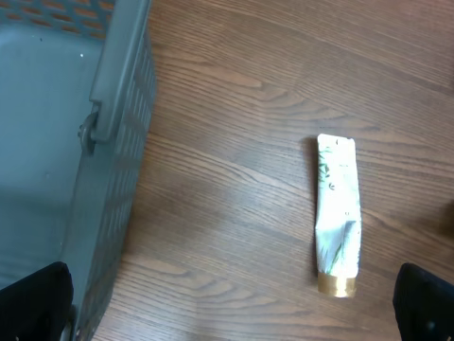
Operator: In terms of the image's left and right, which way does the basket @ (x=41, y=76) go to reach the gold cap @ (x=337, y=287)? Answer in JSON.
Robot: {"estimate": "right"}
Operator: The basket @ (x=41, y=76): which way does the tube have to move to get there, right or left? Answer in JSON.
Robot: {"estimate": "left"}
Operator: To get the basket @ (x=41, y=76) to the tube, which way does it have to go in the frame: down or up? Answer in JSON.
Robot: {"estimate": "down"}
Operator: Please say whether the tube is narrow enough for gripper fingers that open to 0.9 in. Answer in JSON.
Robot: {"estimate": false}
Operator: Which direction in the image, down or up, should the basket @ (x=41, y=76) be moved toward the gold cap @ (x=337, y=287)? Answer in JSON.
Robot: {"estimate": "down"}
